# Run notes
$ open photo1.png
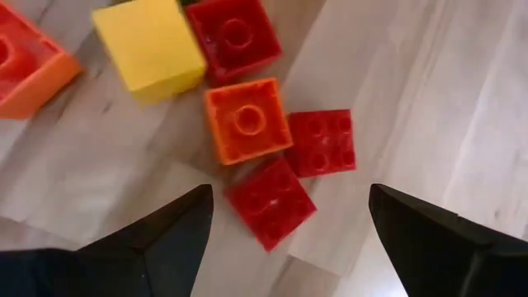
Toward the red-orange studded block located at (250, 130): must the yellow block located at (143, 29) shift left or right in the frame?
Right
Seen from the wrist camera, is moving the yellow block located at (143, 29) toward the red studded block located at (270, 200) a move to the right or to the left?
Right
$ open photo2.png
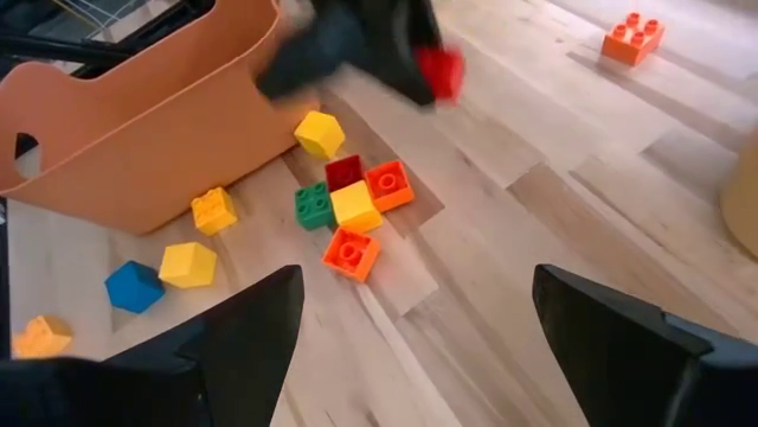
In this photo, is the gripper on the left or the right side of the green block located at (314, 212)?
Right
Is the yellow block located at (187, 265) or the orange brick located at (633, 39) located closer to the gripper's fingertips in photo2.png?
The yellow block
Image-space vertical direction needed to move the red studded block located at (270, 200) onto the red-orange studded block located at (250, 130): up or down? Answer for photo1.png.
Up
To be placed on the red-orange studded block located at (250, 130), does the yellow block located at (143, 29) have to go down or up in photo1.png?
Down
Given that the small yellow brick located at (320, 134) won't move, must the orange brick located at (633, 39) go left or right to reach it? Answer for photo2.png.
Left
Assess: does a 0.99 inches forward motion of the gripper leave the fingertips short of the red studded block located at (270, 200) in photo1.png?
No
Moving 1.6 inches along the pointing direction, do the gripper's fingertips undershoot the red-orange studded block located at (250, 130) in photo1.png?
No
